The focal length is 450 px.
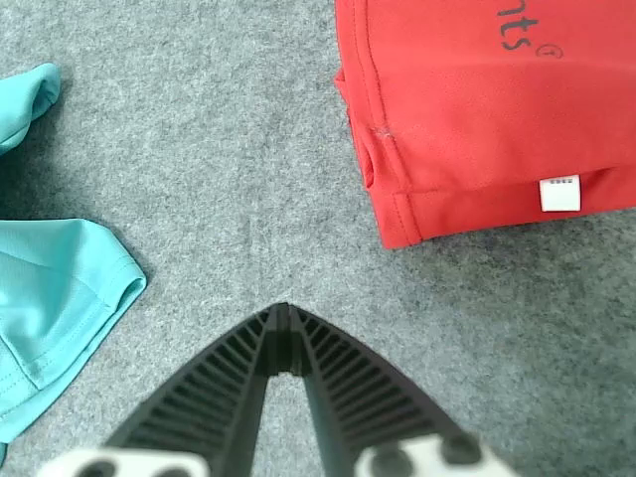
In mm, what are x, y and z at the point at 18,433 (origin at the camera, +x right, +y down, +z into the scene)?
(-170, 111, 255)

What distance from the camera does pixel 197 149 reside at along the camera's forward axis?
10.52 inches

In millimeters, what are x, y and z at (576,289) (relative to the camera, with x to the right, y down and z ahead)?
(120, 23, 208)

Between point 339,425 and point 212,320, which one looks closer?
point 339,425

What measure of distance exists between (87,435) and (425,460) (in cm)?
24.3

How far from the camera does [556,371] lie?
8.05 inches

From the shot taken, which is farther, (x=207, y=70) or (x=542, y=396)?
(x=207, y=70)

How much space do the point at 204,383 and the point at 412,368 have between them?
0.144 m

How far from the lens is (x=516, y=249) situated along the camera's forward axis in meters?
0.217

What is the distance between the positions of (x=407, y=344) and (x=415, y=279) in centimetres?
3.2

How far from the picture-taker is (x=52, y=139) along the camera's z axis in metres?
0.294

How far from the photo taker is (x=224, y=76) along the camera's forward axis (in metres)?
0.272

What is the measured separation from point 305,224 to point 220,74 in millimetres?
110

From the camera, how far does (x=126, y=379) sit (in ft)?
0.828

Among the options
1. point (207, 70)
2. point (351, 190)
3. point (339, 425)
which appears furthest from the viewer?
point (207, 70)

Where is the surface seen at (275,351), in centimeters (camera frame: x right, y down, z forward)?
(-1.1, 3.0, 11.9)

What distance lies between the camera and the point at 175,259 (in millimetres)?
258

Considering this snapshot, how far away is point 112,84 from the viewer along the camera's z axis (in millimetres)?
291

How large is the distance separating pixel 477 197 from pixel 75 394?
24.4cm

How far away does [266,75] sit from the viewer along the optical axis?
0.867 feet

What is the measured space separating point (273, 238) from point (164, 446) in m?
0.171

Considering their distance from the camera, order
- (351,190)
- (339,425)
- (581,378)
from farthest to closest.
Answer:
(351,190) → (581,378) → (339,425)

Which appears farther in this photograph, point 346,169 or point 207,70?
point 207,70
